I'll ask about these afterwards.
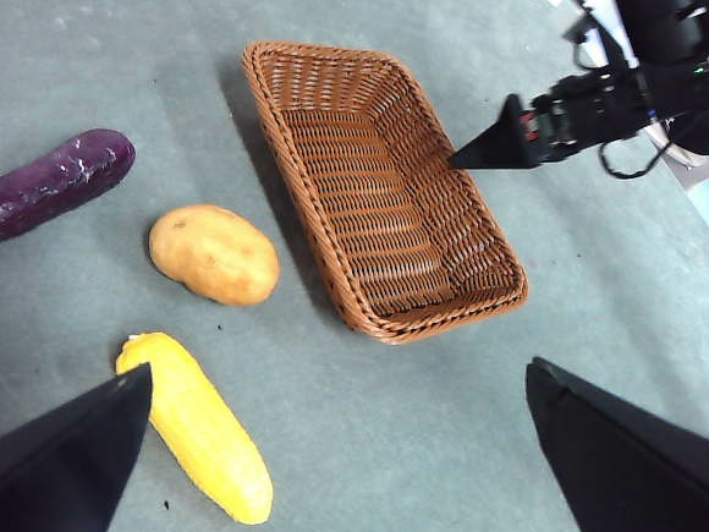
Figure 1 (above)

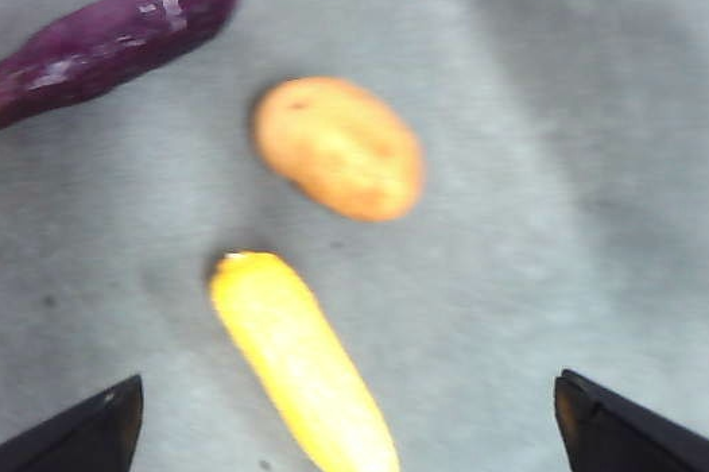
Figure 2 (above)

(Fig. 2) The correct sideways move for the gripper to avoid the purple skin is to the right.
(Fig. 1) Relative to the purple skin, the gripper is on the right.
